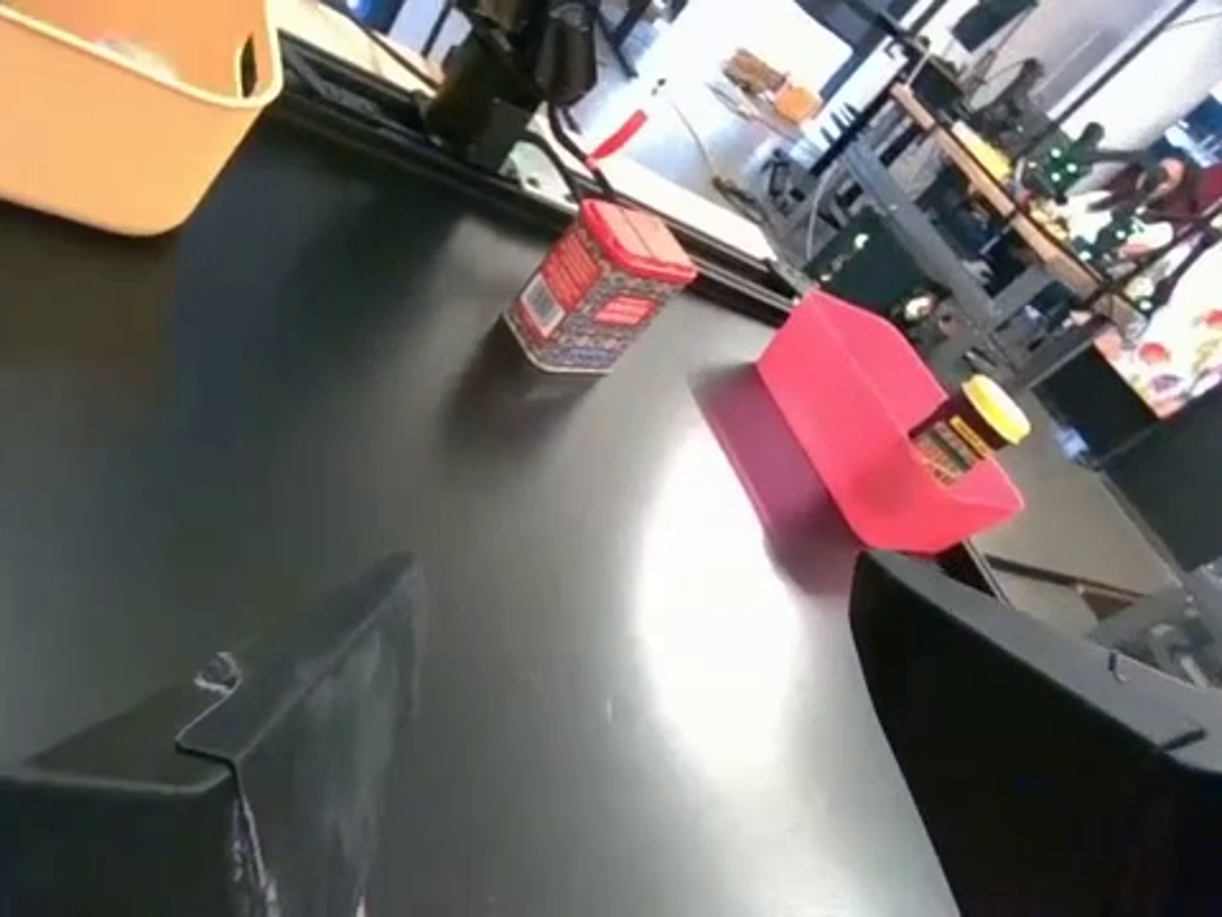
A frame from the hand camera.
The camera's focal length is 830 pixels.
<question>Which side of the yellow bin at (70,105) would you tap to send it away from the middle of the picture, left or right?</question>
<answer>right</answer>
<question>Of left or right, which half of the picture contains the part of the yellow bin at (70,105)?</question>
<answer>left</answer>
